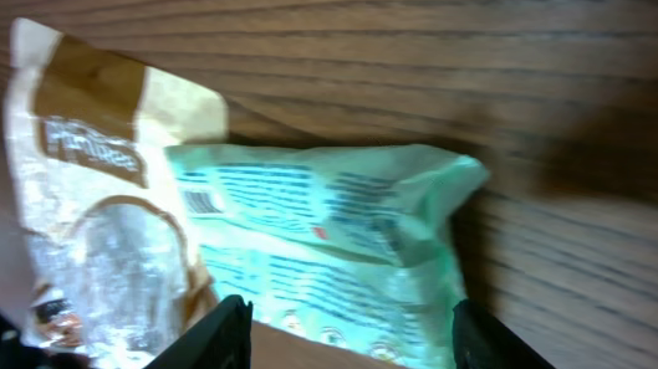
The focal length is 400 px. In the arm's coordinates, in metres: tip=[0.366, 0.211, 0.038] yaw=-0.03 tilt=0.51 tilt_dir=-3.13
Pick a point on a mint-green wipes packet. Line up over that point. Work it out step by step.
Mint-green wipes packet: pixel (320, 221)
Going straight down, the gripper lands at: (404, 262)
Error right in the image ≈ -0.029 m
Error up in the image ≈ 0.004 m
Image right, in the arm's axes = (cos(yaw), sin(yaw)) = (cos(-0.03), sin(-0.03)) = (1.000, -0.030)
Image up, in the arm's axes = (-sin(yaw), cos(yaw)) = (0.030, 1.000)
Move = error right * image right + error up * image up = -0.029 * (1.000, -0.030) + 0.004 * (0.030, 1.000) = (-0.029, 0.005) m
Goal = tip + move = (0.366, 0.211) + (-0.029, 0.005) = (0.337, 0.216) m
Distance to move = sqrt((-0.029)^2 + 0.005^2) = 0.029 m
Lined up before the move (within 0.02 m)? 0.029 >= 0.02, so no
